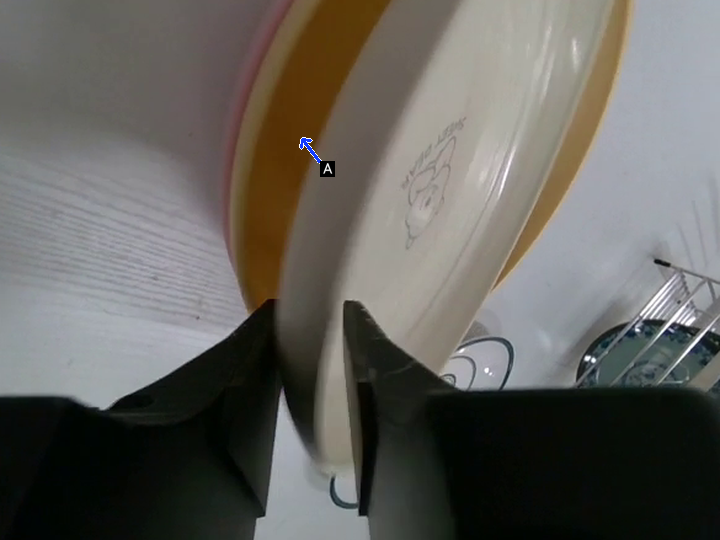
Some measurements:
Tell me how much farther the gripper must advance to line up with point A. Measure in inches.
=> 1.3 inches ahead.
